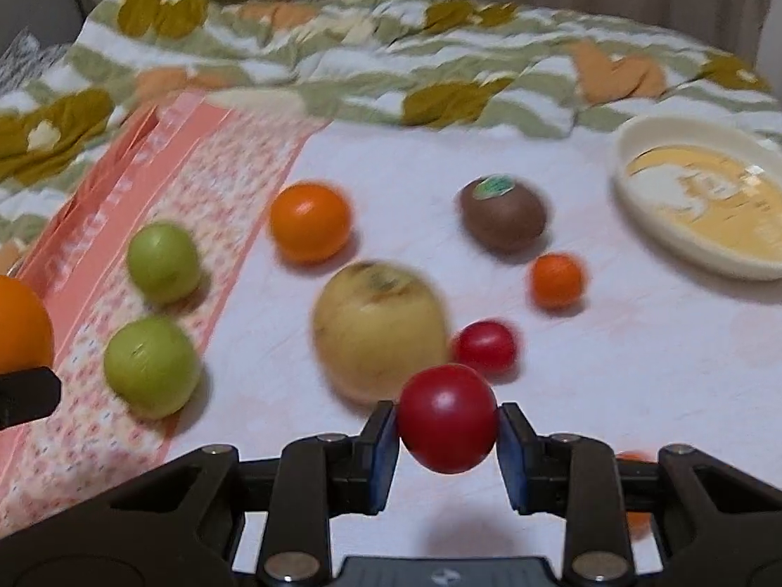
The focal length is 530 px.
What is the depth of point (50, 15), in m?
1.08
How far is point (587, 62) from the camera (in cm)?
88.9
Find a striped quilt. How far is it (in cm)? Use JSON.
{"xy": [387, 52], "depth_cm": 98.9}
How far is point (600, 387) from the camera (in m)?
0.28
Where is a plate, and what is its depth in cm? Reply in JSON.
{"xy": [727, 201], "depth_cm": 38.2}
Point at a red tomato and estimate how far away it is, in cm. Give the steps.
Location: (446, 408)
Endpoints: (442, 365), (452, 473)
Span in the image = sqrt((452 - 442)^2 + (473 - 365)^2) = 108 px
Actual span ≈ 2.9 cm
Depth = focal length * actual span / span in the image = 530 * 2.9 / 108 = 14.2 cm
